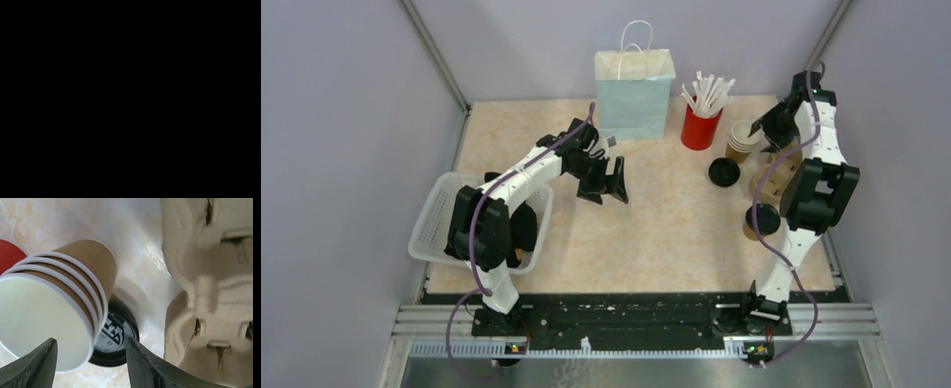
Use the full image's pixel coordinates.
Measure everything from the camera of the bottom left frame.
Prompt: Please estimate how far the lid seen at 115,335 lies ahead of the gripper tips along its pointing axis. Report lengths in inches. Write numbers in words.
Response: Three inches.

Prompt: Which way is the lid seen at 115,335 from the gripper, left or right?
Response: Right.

